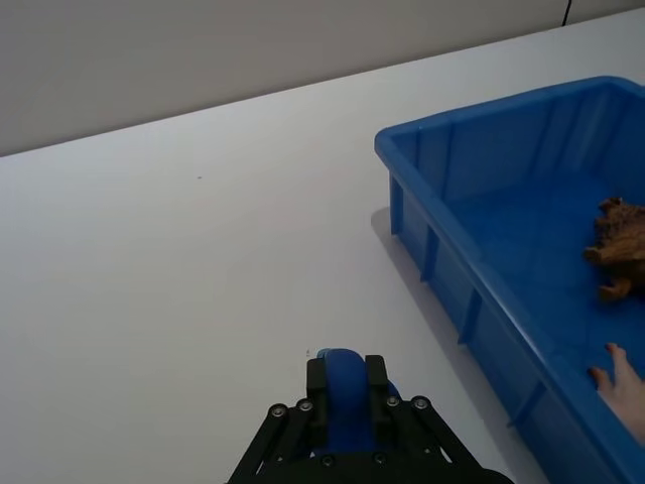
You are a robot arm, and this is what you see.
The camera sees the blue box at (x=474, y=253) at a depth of 161 mm.
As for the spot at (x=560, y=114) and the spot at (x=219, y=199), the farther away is the spot at (x=219, y=199).
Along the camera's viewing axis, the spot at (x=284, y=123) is 397 mm out.
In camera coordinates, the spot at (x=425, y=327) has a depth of 225 mm.
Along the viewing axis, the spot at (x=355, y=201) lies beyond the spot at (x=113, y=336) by 68 mm.
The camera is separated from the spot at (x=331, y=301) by 243 mm.
